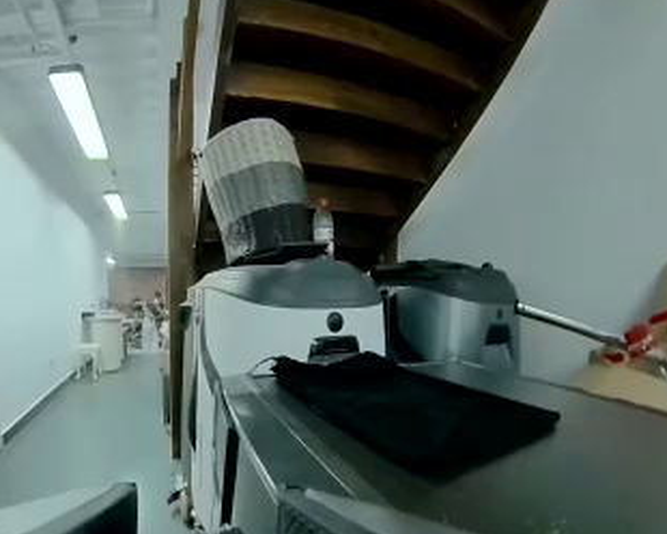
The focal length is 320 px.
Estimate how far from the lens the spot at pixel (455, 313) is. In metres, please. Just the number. 1.20
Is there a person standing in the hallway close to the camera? No, nobody is there.
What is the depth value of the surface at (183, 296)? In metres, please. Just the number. 1.65
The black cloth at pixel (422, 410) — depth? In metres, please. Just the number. 0.37
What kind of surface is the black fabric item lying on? It is lying on a smooth, grey, metallic-looking surface.
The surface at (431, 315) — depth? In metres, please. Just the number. 1.24
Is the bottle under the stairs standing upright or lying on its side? The bottle is standing upright.
